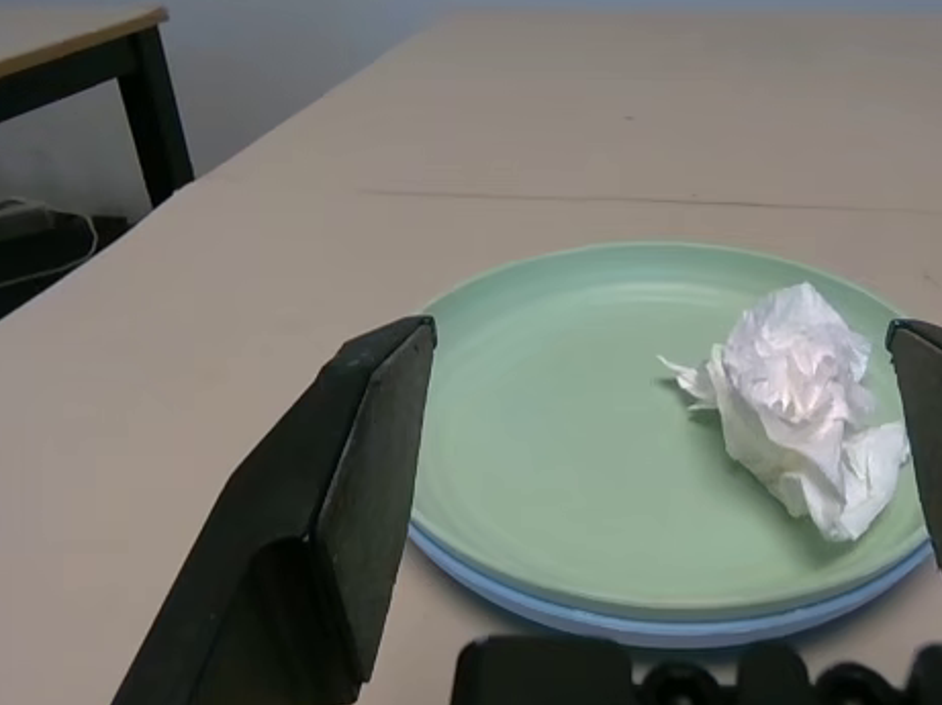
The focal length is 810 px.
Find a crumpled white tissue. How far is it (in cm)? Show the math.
Pixel: (804, 405)
Edges: (740, 319), (881, 512)
Size in the image = sqrt((881 - 740)^2 + (512 - 319)^2) = 239 px
Physical size: about 6.8 cm
Depth = focal length * physical size / size in the image = 810 * 6.8 / 239 = 23.0 cm
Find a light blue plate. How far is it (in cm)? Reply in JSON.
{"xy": [567, 616], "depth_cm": 19.3}
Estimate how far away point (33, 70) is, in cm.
90.3
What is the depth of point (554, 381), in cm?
29.3
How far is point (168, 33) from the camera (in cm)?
154.5
